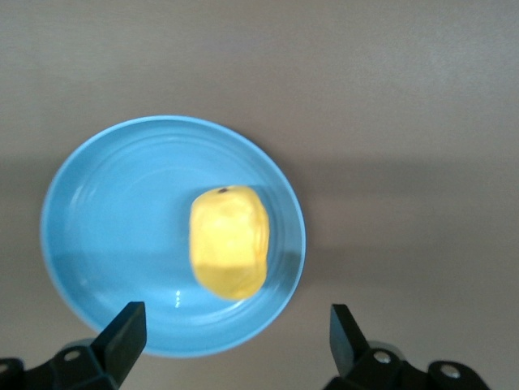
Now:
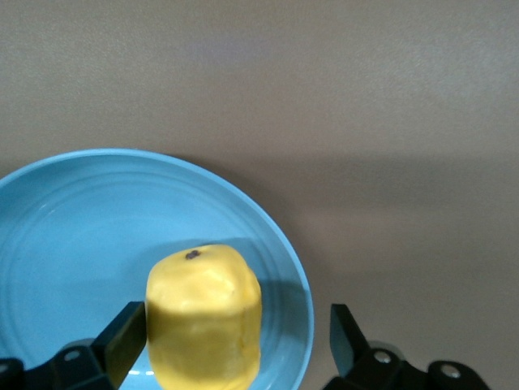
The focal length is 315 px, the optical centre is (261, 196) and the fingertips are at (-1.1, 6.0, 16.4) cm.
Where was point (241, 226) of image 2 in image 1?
[256, 176]
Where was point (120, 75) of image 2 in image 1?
[172, 64]
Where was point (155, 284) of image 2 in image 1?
[198, 208]
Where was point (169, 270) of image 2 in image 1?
[207, 199]
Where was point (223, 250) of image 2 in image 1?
[244, 188]
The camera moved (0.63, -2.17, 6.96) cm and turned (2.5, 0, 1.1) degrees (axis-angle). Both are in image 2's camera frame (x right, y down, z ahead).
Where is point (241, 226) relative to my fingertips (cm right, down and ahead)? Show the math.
In image 1: (256, 176)
Lens distortion: small
Without the rotation = (256, 176) rotated by (-2.5, 0, -1.1) degrees = (256, 190)
Parallax in y = 190 - 226 = -36 px
Pixels from centre = 190 - 196 = -6 px
Depth = (focal length * move down - pixels from centre * move ahead) / parallax = (315 * (-2.17) - (-6) * 6.96) / (-36) = (-683.55 - (-41.76)) / (-36) = -641.79 / (-36) = 17.8 cm
Right of the camera = (x - centre x) * depth / focal length = (241 - 261) * 17.8 / 315 = -1.1 cm
Down from the camera = (y - centre y) * depth / focal length = (226 - 196) * 17.8 / 315 = 1.7 cm
Offset = (right, down, depth) - fingertips = (-1.1, 1.7, 17.8) - (-1.1, 6.0, 16.4) = (0.0, -4.3, 1.4) cm
Between the fingers? no
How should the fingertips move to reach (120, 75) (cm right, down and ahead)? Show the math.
In image 1: (172, 64)
Lens distortion: small
Without the rotation = (172, 64) rotated by (-2.5, 0, -1.1) degrees = (171, 82)
Parallax in x = 171 - 120 = 51 px
Pixels from centre = 171 - 261 = -90 px
Depth = (focal length * move right - pixels from centre * move ahead) / parallax = (315 * 0.63 - (-90) * 6.96) / 51 = (198.45 - (-626.4)) / 51 = 824.85 / 51 = 16.2 cm
Right of the camera = (x - centre x) * depth / focal length = (120 - 261) * 16.2 / 315 = -7.3 cm
Down from the camera = (y - centre y) * depth / focal length = (75 - 196) * 16.2 / 315 = -6.2 cm
Offset = (right, down, depth) - fingertips = (-7.3, -6.2, 16.2) - (-1.1, 6.0, 16.4) = (-6.2, -12.2, -0.2) cm
Between the fingers? no
